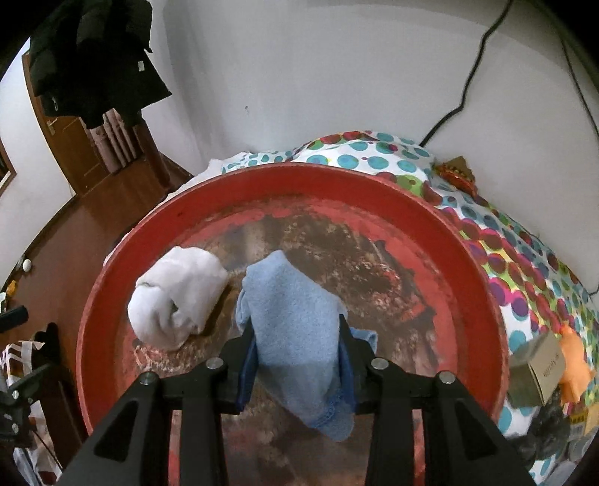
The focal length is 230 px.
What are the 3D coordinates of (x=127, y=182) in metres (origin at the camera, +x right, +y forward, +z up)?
(-1.550, 1.613, 0.695)

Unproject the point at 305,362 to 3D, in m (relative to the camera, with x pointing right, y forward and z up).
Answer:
(0.004, 0.089, -0.044)

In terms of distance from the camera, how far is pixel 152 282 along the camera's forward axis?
0.127 meters

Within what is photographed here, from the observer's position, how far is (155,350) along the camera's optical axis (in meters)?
0.148

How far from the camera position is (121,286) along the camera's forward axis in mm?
167

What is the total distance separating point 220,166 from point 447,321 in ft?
1.982

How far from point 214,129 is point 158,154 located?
0.300 metres

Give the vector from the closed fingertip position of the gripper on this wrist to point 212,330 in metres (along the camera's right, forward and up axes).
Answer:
(-0.064, 0.030, -0.019)

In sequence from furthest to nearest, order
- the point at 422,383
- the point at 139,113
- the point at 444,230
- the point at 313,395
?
the point at 139,113
the point at 444,230
the point at 313,395
the point at 422,383

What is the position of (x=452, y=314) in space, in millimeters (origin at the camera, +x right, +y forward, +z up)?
(126, 149, -46)

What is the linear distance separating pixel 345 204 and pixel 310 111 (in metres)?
0.275

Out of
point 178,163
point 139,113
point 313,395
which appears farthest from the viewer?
point 178,163

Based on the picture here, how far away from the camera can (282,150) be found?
1.687 feet

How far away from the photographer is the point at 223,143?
2.314ft

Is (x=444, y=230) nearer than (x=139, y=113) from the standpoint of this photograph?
Yes

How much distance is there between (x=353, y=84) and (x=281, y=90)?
17.7 centimetres

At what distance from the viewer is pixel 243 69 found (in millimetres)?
398

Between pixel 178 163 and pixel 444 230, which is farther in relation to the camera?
pixel 178 163

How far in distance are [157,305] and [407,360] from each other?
0.169 m

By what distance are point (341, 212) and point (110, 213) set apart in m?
1.928

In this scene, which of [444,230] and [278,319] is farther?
[444,230]

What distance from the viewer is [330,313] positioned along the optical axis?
0.101 meters

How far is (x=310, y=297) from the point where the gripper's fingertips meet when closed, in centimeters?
3.0

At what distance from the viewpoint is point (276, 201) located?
9.30 inches

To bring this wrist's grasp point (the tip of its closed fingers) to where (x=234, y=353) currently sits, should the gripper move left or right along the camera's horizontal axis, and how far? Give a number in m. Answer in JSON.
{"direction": "left", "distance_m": 0.025}

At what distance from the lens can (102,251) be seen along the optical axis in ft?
3.690

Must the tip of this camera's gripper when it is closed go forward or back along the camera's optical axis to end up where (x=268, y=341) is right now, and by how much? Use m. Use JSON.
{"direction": "back", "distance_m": 0.035}
